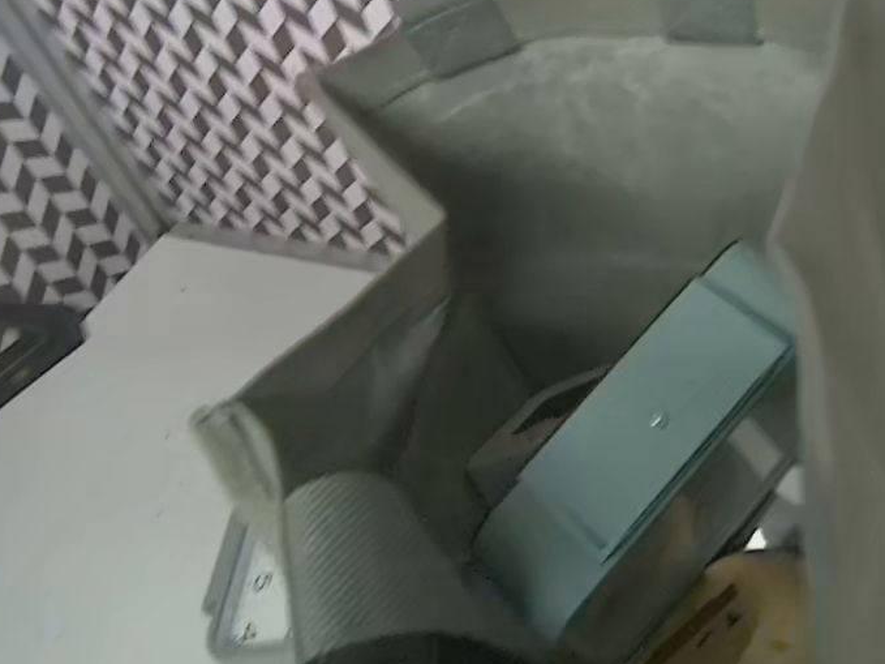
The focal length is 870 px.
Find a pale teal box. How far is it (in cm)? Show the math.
Pixel: (645, 431)
Endpoints: (590, 394), (689, 478)
Size in the image = √((689 − 590)² + (478 − 394)²) = 130 px
Physical size ≈ 4.0 cm
Depth = focal length × physical size ÷ size in the image = 870 × 4.0 ÷ 130 = 26.8 cm
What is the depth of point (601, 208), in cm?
40.7
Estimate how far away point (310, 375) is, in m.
0.273
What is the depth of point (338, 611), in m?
0.210
